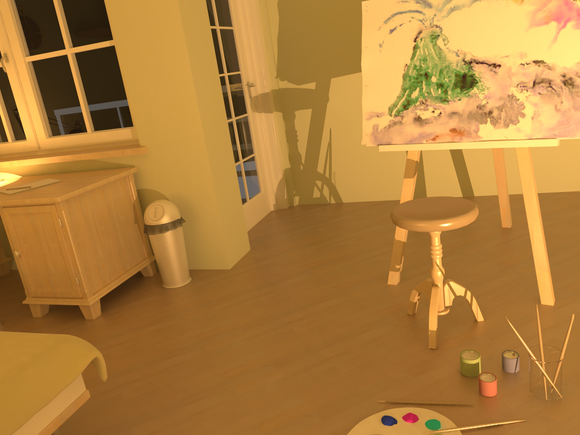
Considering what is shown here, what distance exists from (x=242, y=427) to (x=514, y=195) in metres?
2.95

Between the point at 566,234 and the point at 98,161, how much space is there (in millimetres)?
2956

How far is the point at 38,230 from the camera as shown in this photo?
2.72 metres

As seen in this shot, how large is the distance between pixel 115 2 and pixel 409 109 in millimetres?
1797

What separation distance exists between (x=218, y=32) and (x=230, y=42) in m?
0.19

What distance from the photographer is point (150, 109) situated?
3044mm

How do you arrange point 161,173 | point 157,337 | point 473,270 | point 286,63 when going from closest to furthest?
point 157,337, point 473,270, point 161,173, point 286,63

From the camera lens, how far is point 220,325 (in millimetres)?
2522

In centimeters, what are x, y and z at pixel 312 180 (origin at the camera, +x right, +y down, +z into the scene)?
(19, -32, 436)

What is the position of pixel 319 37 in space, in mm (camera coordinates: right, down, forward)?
(230, -1417, 3959)

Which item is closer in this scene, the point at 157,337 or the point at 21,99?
the point at 157,337

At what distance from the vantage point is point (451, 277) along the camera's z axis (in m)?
2.67

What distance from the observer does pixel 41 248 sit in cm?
276

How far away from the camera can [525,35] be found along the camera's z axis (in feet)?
6.96

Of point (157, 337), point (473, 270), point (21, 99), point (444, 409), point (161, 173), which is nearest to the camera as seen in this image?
point (444, 409)

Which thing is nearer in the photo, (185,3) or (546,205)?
(185,3)

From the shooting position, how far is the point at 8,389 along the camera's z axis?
1465 mm

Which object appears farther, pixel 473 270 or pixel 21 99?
pixel 21 99

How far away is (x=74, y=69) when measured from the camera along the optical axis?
3286 millimetres

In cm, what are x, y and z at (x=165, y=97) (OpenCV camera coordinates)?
(-74, -71, 299)

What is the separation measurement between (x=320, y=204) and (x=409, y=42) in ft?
7.00

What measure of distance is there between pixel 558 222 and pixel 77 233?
9.48 ft

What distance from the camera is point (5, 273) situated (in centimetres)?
380
